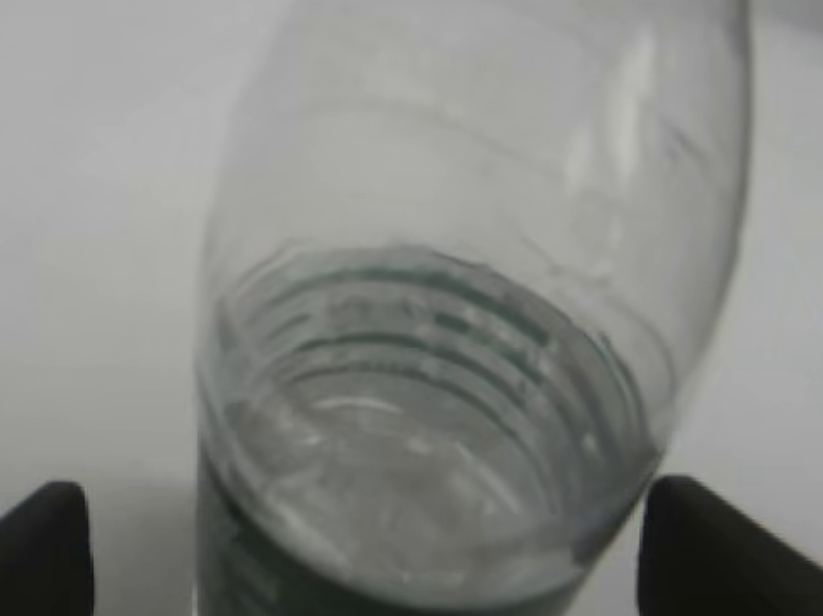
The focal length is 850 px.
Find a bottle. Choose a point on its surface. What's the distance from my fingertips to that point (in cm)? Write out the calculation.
Where the fingertips would meet: at (367, 543), depth ≈ 12.0 cm
Bottle: at (473, 229), depth ≈ 27.0 cm
Forward = object depth - fingertip depth = 27.0 - 12.0 = 15.0 cm
Right of the fingertips ≈ 3.7 cm
Down from the fingertips ≈ -5.5 cm
Distance = √(forward² + right² + down²) = √(15.0² + 3.7² + (-5.5)²) = 16.4 cm
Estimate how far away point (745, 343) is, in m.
0.24
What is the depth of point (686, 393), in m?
0.22
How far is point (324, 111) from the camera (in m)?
0.31
